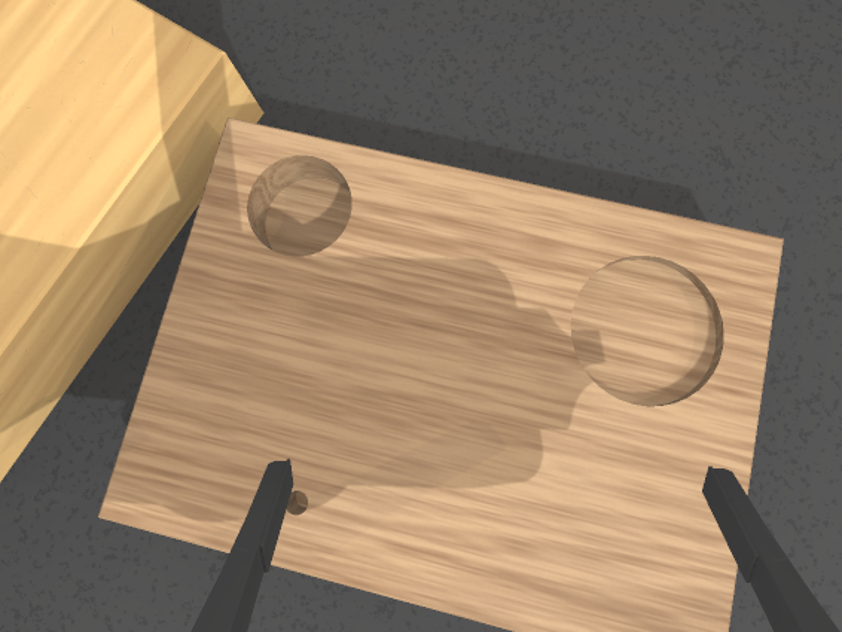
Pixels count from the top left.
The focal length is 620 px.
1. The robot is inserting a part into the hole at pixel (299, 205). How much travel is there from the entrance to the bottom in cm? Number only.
1.6
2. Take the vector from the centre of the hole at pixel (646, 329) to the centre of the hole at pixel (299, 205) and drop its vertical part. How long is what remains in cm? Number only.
8.6
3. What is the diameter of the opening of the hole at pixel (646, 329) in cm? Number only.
3.4
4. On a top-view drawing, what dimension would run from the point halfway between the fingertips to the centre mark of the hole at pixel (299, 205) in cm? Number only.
7.3
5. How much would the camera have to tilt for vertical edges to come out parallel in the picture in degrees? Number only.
82
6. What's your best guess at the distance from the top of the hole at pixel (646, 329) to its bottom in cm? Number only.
0.4
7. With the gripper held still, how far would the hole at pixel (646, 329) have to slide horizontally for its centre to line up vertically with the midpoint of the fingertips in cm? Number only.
4.6
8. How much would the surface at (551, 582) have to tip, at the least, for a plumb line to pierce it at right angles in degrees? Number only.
0
